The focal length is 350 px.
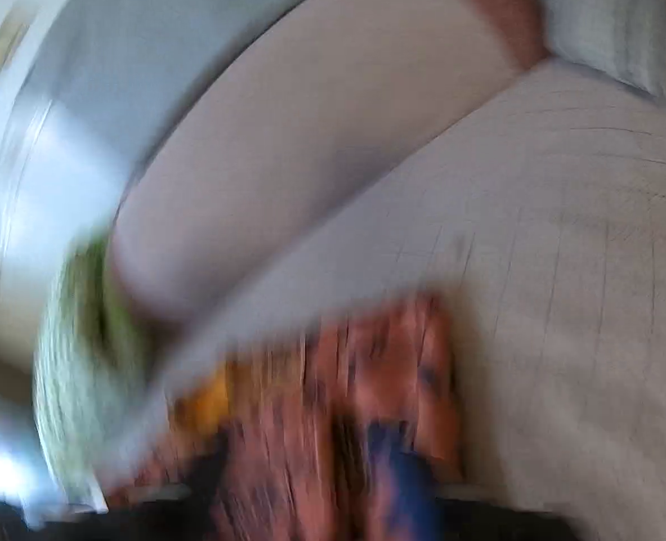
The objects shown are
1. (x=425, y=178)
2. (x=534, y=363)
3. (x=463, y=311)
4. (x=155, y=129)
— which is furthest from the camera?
(x=155, y=129)

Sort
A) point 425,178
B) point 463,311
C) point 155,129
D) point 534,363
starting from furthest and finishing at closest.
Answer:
point 155,129, point 425,178, point 463,311, point 534,363

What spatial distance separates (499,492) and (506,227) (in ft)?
0.659

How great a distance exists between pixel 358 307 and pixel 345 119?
231 mm

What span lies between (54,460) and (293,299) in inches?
26.51

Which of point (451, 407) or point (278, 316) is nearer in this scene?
point (451, 407)

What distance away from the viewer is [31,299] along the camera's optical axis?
30.69 inches

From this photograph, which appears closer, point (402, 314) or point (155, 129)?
point (402, 314)

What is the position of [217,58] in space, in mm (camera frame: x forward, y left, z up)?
(423, 157, 320)

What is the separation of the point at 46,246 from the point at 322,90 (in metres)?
0.820

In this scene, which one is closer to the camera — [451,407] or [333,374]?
[451,407]

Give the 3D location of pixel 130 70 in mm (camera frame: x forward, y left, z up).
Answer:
(410, 297, 331)

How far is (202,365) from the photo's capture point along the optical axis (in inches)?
18.20

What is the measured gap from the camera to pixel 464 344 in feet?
0.761

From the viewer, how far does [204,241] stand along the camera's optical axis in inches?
19.04

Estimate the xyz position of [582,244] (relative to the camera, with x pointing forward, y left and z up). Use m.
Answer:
(0.208, -0.184, 0.028)

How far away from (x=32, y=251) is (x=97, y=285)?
0.435 meters

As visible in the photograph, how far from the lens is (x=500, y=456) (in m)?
0.170

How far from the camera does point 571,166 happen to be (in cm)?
25.0

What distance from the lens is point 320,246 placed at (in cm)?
42.5

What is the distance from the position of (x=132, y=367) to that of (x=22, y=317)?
0.775 metres

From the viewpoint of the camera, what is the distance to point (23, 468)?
2.137 feet

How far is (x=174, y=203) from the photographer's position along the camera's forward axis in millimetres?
477
